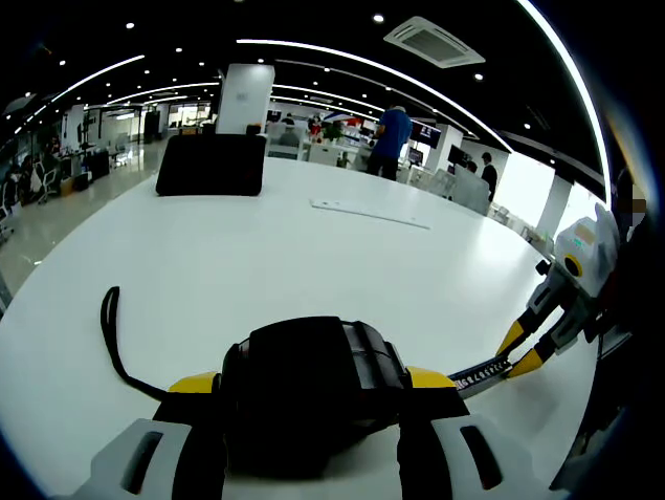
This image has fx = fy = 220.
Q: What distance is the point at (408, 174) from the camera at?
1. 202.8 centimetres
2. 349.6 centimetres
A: 2.
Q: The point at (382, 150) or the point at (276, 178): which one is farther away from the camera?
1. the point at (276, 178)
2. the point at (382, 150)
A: 2.
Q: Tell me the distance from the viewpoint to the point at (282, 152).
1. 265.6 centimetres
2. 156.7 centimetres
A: 1.
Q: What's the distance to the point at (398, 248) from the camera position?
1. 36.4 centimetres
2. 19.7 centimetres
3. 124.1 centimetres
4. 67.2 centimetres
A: 1.
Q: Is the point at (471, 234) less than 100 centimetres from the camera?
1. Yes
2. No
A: 1.
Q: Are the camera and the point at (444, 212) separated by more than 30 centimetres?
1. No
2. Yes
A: 2.
